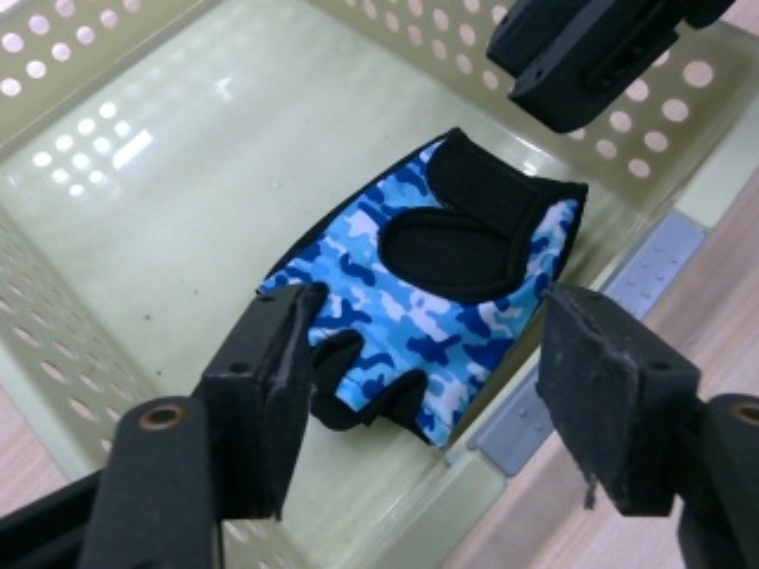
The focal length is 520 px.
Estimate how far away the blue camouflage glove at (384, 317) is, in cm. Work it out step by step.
Actual span ~ 11.7 cm
Edge pixels: (317, 416), (494, 157)
Apparent span = sqrt((494 - 317)**2 + (416 - 157)**2) = 314 px
Depth = focal length * actual span / apparent span = 520 * 11.7 / 314 = 19.4 cm
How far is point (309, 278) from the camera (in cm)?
19.5
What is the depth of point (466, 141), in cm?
20.6
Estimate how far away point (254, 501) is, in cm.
7.5
